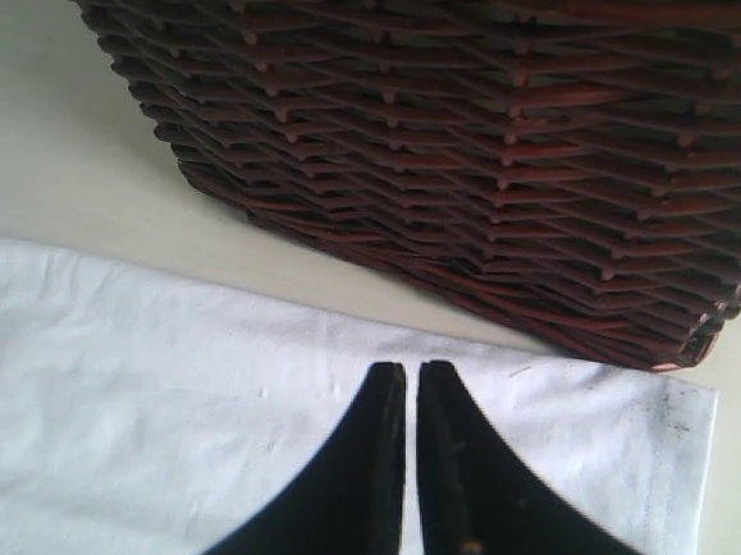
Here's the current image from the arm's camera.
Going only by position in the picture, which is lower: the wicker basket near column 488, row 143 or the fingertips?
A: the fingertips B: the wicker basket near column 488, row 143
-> A: the fingertips
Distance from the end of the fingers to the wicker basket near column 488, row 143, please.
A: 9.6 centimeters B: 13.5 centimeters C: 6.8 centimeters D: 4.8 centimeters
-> A: 9.6 centimeters
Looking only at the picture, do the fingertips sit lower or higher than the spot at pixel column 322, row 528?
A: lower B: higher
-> B: higher
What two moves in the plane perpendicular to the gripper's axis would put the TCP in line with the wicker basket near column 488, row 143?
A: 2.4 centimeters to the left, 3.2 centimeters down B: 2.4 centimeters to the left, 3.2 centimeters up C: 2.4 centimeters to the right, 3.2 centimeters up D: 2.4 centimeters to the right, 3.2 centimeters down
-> C: 2.4 centimeters to the right, 3.2 centimeters up
